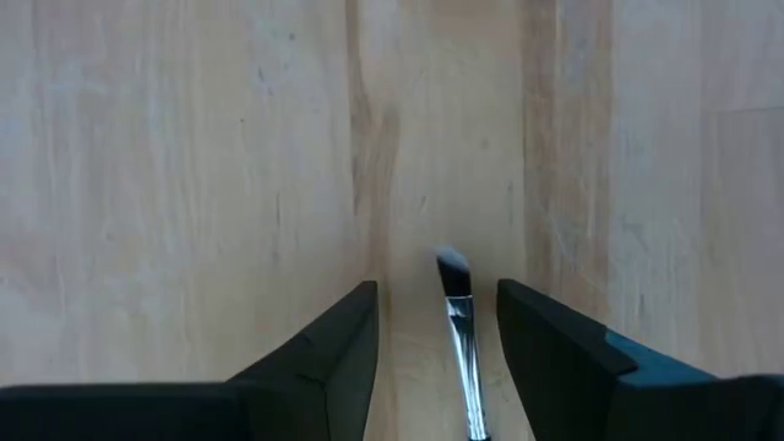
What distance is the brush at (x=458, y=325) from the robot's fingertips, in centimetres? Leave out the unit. 1.1
